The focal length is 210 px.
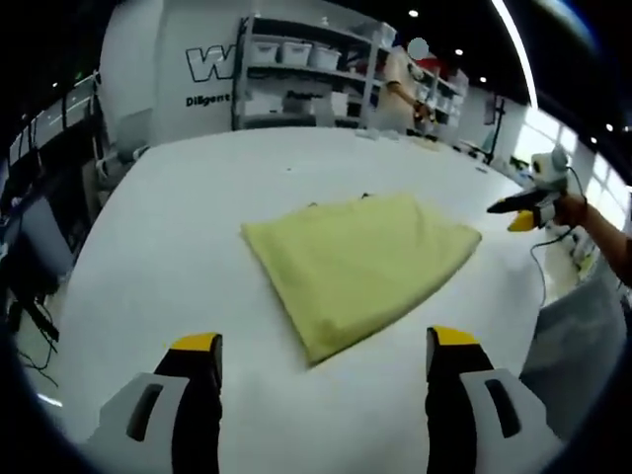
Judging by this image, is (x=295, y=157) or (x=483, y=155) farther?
(x=483, y=155)

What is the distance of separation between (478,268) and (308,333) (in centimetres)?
29.6

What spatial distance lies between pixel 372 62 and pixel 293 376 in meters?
2.833

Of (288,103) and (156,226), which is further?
(288,103)

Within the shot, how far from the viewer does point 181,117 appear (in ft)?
5.615

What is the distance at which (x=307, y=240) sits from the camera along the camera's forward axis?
10.83 inches

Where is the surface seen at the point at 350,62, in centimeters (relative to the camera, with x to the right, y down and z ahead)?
(44.1, -258.0, 230.4)

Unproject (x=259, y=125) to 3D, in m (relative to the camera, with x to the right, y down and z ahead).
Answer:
(-0.729, -1.317, 2.183)

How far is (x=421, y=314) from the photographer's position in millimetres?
204

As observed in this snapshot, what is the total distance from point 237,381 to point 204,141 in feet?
2.802

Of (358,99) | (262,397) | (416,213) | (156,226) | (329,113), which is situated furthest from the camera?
(358,99)

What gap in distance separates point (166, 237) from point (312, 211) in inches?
9.26

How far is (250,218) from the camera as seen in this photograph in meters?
0.309

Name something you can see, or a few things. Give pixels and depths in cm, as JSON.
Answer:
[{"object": "white table", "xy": [168, 237], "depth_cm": 25.2}, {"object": "yellow garment", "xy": [360, 269], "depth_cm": 24.7}]

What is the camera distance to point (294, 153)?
59.7 cm

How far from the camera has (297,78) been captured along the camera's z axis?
2.165 meters

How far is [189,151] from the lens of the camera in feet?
1.921

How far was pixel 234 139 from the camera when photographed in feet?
2.337
